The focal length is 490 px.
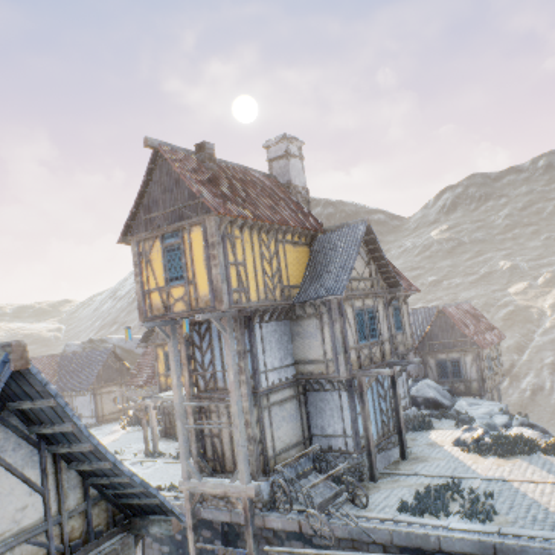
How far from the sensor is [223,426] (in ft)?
59.7

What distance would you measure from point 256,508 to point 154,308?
25.2ft

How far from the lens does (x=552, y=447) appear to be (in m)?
18.2

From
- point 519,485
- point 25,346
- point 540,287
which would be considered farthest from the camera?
point 540,287

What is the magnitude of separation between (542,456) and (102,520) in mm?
16538

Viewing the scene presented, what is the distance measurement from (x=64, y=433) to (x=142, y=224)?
1230 centimetres

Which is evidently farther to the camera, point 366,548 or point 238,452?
point 238,452

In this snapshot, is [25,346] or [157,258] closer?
[25,346]

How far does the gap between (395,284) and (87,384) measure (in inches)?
1125

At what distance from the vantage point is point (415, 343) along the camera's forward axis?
32.6m

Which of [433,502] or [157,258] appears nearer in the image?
[433,502]

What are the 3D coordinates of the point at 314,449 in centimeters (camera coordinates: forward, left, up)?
(1667, -134, -596)

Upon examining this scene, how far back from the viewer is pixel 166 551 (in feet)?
61.4

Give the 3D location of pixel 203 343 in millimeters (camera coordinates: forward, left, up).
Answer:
(18778, 2735, -2556)

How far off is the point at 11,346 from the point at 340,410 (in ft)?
48.0

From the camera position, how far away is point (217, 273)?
15.9 m

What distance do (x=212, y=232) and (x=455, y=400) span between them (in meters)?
20.5

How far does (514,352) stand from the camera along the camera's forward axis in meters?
58.7

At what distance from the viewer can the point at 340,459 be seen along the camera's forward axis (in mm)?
18327

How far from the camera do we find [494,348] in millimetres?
33687

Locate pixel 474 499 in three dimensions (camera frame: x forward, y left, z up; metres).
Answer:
(14.30, -6.08, -6.83)

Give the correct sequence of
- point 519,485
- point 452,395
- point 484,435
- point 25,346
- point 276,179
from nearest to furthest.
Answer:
1. point 25,346
2. point 519,485
3. point 484,435
4. point 276,179
5. point 452,395

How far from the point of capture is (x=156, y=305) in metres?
17.5
